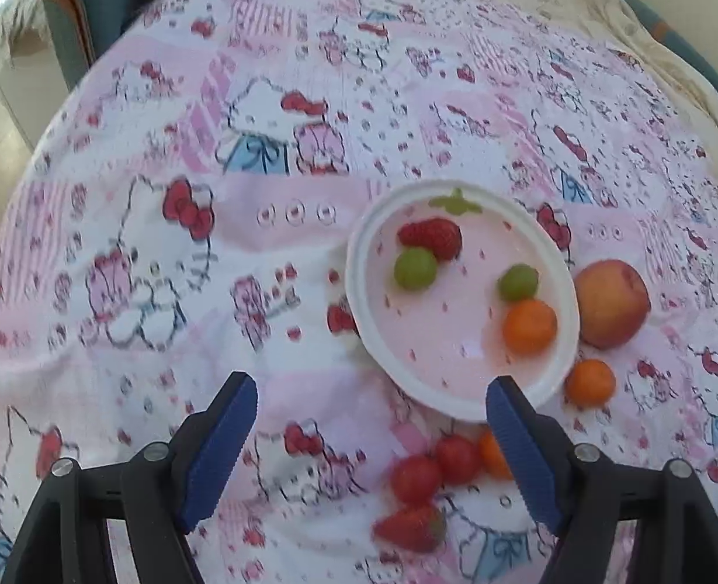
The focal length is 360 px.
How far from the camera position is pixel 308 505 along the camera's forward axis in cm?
18.8

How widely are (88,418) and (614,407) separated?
40.1 cm

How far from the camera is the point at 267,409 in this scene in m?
0.201

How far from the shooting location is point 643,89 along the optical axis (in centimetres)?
55.5

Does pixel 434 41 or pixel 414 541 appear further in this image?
pixel 434 41

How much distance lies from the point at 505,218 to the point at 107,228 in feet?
1.076

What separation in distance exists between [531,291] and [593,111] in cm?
39.6

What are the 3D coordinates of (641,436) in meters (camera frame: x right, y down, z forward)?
(0.258, 0.135, 0.235)

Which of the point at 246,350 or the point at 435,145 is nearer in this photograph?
the point at 246,350

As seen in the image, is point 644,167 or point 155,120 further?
point 644,167

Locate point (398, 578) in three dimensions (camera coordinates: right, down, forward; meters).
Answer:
(0.022, 0.172, 0.165)

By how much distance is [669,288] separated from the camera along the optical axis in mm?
310

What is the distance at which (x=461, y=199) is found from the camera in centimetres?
29.7

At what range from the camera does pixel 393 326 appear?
0.254 m

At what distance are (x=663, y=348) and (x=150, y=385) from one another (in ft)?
1.507

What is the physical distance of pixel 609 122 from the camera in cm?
42.6

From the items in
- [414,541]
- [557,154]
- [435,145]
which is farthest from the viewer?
[557,154]

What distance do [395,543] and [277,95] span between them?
375mm

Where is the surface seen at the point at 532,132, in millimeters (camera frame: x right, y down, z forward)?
(200, -184, 352)

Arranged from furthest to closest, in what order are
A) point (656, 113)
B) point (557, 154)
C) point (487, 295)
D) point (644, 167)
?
point (656, 113) > point (644, 167) > point (557, 154) > point (487, 295)

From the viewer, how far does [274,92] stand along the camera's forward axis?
0.305m

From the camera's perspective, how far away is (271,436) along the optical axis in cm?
19.5

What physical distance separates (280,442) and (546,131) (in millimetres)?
427
